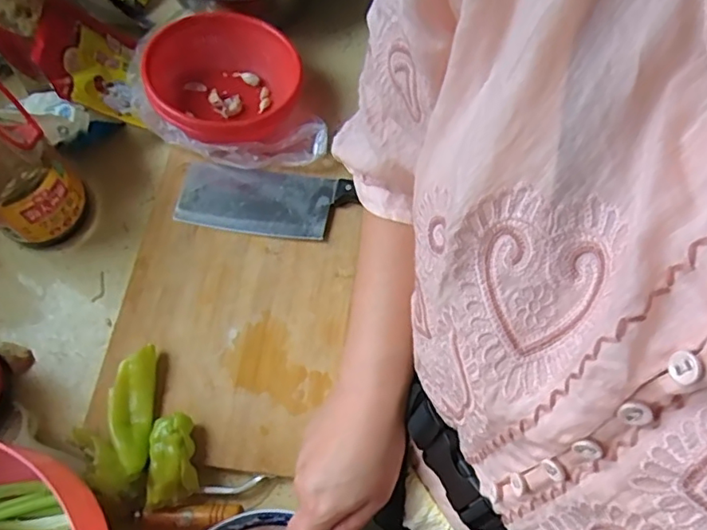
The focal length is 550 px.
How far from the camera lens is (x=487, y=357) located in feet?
0.739

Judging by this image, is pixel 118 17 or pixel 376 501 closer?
pixel 376 501

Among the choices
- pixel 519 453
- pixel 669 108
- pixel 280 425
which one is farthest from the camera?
pixel 280 425

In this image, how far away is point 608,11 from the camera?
0.176m

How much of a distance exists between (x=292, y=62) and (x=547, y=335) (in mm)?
540

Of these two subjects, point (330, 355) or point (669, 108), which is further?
point (330, 355)

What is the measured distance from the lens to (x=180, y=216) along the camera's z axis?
0.616 m

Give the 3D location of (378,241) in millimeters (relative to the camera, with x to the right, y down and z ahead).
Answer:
(17, -15, 382)

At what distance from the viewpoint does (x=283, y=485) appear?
1.665ft

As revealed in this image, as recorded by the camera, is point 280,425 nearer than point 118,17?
Yes

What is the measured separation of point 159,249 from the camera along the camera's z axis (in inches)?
23.58

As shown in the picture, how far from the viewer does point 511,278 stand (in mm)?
213

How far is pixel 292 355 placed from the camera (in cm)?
55.2

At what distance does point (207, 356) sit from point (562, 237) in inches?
16.90

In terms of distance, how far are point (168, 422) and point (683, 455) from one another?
42.8cm

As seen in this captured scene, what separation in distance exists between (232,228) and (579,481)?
18.58 inches

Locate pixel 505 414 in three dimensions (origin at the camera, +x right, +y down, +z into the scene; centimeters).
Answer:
(6.3, 6.2, 22.5)

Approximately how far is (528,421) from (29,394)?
1.677 ft

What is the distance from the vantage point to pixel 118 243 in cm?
61.7

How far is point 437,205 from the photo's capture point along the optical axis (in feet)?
0.810

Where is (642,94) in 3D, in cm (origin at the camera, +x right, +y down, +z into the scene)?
(9.0, -5.3, 17.7)

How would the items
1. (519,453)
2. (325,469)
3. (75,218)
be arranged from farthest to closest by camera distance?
(75,218), (325,469), (519,453)

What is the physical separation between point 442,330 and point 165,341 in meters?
0.385
